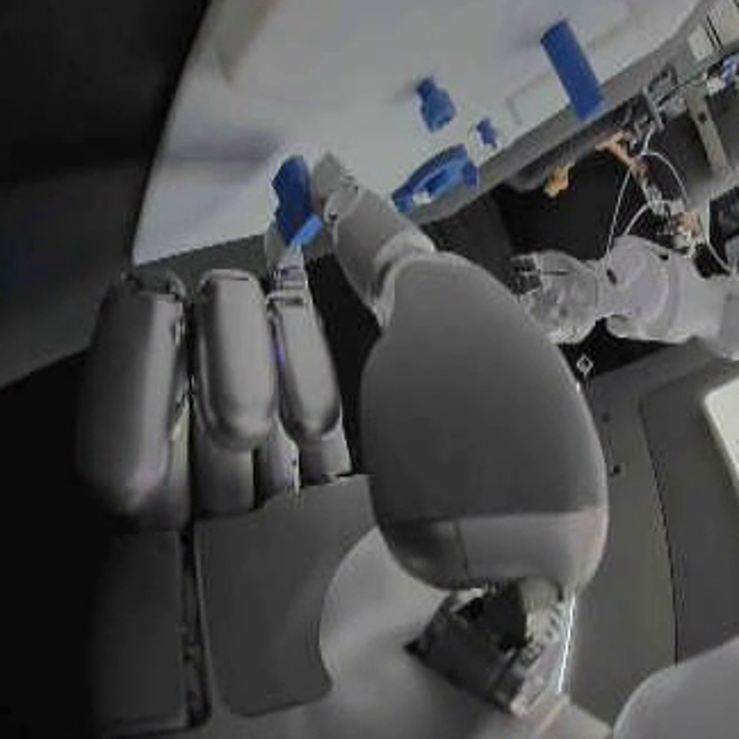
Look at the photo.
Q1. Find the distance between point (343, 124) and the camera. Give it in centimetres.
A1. 11.3 cm

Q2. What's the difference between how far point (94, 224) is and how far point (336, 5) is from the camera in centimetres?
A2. 4.3 cm

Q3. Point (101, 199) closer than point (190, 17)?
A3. no

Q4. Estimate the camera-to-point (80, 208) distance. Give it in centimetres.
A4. 7.8 cm

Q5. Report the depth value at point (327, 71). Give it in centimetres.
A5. 6.8 cm

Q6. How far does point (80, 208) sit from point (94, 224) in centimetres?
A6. 1.4 cm

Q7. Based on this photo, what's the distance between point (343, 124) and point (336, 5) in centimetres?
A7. 6.8 cm

